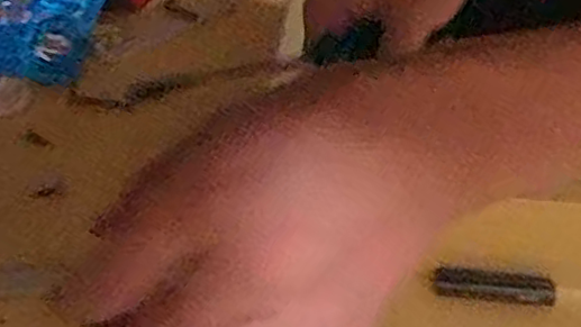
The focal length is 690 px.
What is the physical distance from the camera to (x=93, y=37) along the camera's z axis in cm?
41.3

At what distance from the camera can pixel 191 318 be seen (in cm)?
19.6

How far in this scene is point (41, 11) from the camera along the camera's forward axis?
0.408 metres

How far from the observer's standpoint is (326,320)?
8.00 inches

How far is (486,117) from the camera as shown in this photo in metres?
0.212

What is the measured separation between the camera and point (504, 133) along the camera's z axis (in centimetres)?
21.1

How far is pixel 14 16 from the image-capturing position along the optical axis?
0.411m

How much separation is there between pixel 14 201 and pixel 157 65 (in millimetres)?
122

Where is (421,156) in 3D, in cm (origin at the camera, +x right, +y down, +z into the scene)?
(3.9, -0.2, 20.9)

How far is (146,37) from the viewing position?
422 mm

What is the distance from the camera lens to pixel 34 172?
34.9 cm

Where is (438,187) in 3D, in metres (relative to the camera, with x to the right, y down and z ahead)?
(0.044, 0.007, 0.209)

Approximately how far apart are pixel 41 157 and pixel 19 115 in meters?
0.035

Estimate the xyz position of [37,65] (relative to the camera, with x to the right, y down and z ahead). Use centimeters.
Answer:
(-14.5, -5.7, 39.4)
